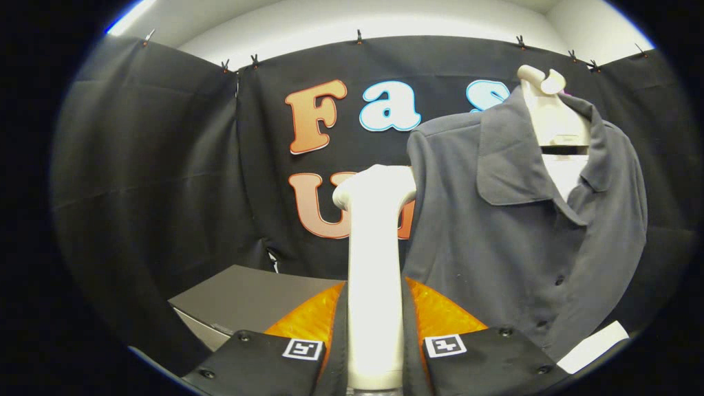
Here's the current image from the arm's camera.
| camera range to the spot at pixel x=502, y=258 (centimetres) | 22.1 |
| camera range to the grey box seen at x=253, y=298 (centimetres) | 48.5 |
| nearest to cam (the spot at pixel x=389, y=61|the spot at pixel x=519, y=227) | spot at pixel x=519, y=227 |
